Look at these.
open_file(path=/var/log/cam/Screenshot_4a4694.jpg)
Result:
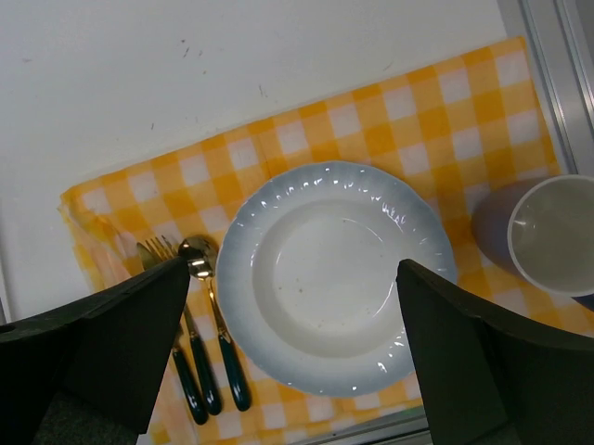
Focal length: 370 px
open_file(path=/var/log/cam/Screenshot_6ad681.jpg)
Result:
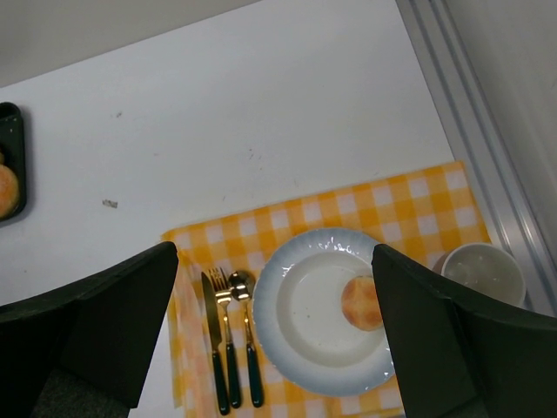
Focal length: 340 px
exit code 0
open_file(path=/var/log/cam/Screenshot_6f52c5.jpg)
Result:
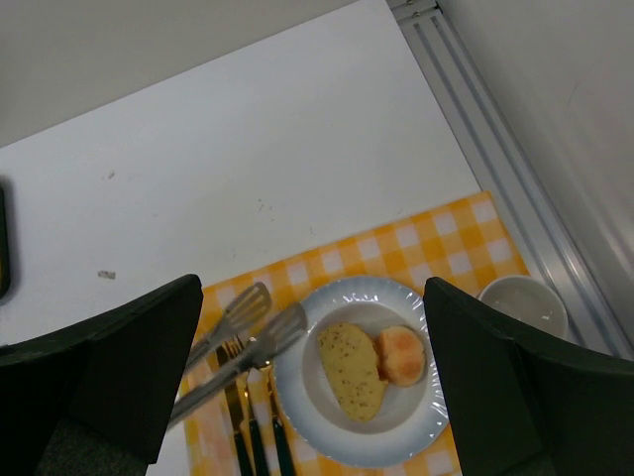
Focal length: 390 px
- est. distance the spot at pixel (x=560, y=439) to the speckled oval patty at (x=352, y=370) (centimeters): 38.7
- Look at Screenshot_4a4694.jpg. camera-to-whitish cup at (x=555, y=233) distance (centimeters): 30.8
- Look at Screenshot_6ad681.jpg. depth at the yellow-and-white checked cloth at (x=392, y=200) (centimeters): 47.4
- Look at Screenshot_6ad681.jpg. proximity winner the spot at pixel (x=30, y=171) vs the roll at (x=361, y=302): roll at (x=361, y=302)
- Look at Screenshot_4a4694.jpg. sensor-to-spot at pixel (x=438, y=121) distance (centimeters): 32.5
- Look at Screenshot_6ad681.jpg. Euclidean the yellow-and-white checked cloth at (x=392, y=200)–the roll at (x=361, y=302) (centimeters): 14.9
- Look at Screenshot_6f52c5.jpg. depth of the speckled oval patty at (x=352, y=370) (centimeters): 43.0
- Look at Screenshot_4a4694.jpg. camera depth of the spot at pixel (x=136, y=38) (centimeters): 35.9
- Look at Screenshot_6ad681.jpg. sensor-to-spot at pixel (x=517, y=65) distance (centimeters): 47.4
